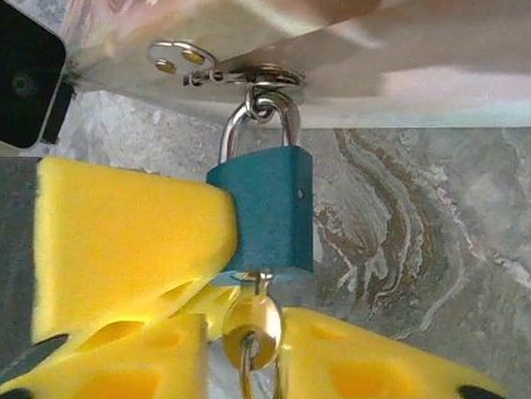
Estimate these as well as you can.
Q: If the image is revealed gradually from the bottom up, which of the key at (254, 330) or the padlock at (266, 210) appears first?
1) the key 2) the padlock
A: 1
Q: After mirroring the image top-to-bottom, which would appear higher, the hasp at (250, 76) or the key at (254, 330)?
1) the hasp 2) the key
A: 2
